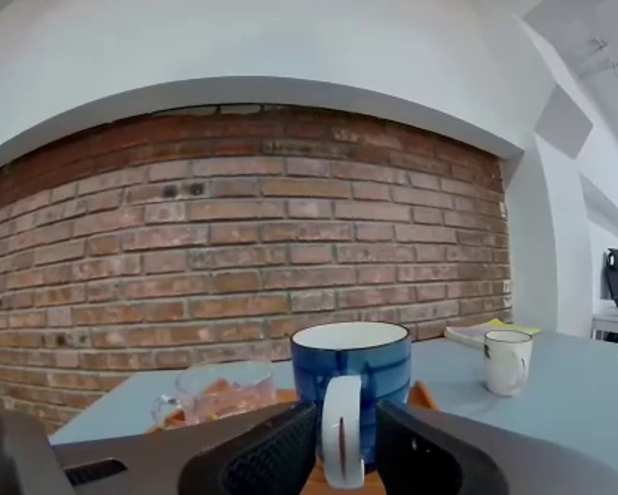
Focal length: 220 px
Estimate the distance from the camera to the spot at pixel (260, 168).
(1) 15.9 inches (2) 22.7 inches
(2)

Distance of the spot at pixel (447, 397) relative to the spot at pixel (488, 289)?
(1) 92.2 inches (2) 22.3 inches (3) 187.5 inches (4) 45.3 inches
(2)

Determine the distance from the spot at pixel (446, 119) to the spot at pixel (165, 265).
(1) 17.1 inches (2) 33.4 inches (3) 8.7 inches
(2)

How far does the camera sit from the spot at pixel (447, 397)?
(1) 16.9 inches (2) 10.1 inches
(2)

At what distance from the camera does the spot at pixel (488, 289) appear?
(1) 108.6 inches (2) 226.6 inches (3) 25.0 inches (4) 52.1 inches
(3)

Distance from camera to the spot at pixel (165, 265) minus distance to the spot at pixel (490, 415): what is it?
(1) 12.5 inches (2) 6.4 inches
(1)

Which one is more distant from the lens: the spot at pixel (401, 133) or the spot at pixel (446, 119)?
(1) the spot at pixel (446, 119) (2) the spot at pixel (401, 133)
(2)

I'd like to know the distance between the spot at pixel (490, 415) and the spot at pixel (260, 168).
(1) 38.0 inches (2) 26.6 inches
(2)

